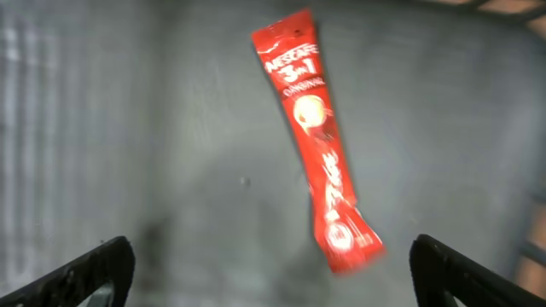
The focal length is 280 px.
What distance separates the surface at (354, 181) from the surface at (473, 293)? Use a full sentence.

The Euclidean distance from the surface at (354, 181) to the surface at (473, 293) measures 11.4 cm.

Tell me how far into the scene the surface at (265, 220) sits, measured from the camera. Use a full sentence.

Relative to the camera, the surface at (265, 220) sits at a depth of 17.8 cm.

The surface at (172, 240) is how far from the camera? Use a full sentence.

The range from the camera to the surface at (172, 240) is 17.8 cm.

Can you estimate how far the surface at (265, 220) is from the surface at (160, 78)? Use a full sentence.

The surface at (160, 78) and the surface at (265, 220) are 10.9 cm apart.

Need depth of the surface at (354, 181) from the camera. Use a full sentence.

The photo places the surface at (354, 181) at a depth of 17.8 cm.

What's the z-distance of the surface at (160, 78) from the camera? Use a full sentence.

Relative to the camera, the surface at (160, 78) sits at a depth of 16.6 cm.

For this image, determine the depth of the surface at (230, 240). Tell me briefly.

The surface at (230, 240) is at a depth of 17.9 cm.

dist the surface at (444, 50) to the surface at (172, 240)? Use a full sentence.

The distance separating the surface at (444, 50) and the surface at (172, 240) is roughly 20.9 cm.

